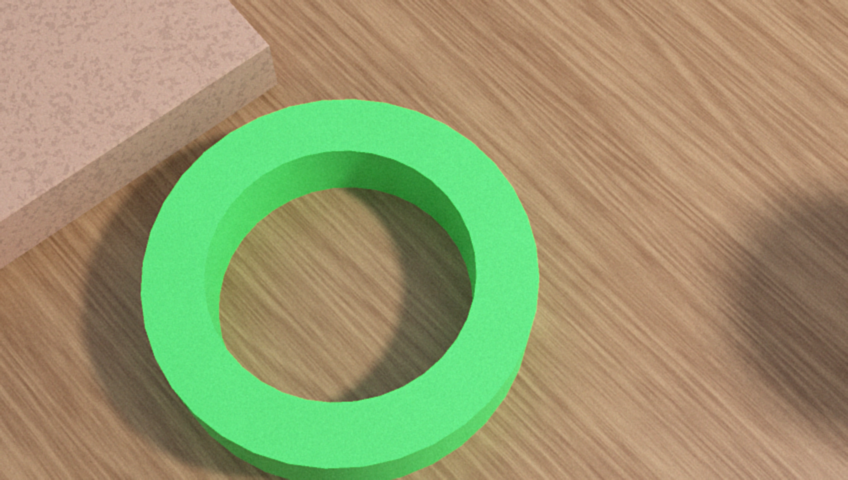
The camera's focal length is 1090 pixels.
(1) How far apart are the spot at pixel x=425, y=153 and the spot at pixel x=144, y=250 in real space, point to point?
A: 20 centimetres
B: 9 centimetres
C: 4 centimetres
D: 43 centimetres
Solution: B
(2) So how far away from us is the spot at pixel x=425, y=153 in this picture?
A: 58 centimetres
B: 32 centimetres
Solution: B
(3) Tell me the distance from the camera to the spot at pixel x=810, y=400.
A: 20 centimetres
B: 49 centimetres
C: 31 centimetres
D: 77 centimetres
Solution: C
